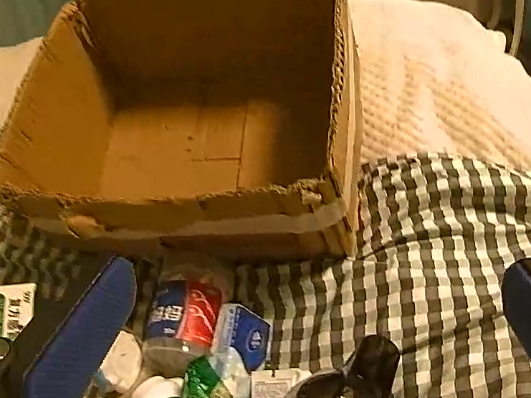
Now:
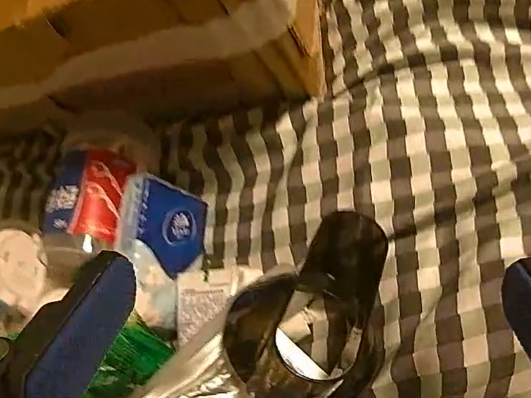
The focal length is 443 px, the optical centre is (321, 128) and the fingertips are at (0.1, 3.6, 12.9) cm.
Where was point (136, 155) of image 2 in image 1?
[219, 285]
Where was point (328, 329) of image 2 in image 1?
out of view
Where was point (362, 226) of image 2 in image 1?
[383, 345]
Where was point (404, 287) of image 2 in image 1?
[408, 383]
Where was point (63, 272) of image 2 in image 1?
[158, 363]
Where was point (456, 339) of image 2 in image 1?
out of view
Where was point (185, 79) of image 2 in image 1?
[262, 240]
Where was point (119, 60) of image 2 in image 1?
[229, 226]
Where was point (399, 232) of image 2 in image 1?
[406, 349]
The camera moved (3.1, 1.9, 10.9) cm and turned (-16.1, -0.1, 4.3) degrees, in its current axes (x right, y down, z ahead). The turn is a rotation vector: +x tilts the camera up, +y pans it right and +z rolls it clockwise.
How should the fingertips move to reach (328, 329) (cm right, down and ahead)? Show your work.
Same point in image 1: out of view, so can't triangulate
Estimated depth ≈ 17.4 cm
Right of the camera ≈ 0.3 cm
Down from the camera ≈ 8.5 cm
Offset = (right, down, depth) - fingertips = (0.3, 8.5, 17.4) - (0.1, 3.6, 12.9) = (0.2, 4.9, 4.5) cm
Would closing now pinch that exact spot? no
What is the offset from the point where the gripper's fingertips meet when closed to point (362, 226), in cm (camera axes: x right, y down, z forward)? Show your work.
Same point in image 1: (383, 345)
Lens distortion: too large to triangulate
Estimated depth ≈ 16.8 cm
Right of the camera = (x - centre x) · depth / focal length = (362 - 321) · 16.8 / 443 = 1.6 cm
Down from the camera = (y - centre y) · depth / focal length = (226 - 128) · 16.8 / 443 = 3.7 cm
Offset = (right, down, depth) - fingertips = (1.6, 3.7, 16.8) - (0.1, 3.6, 12.9) = (1.5, 0.1, 3.9) cm
Would closing now pinch that exact spot? no
